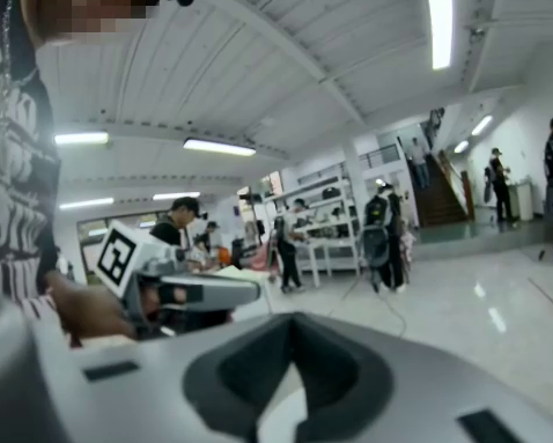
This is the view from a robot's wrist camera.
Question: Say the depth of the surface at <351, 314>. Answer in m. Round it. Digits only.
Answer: 1.7

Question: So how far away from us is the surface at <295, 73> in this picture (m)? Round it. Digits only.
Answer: 1.8

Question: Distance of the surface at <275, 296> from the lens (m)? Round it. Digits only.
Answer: 2.8

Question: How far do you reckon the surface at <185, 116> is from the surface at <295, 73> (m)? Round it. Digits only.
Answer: 1.6

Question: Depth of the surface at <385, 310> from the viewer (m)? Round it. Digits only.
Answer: 1.6

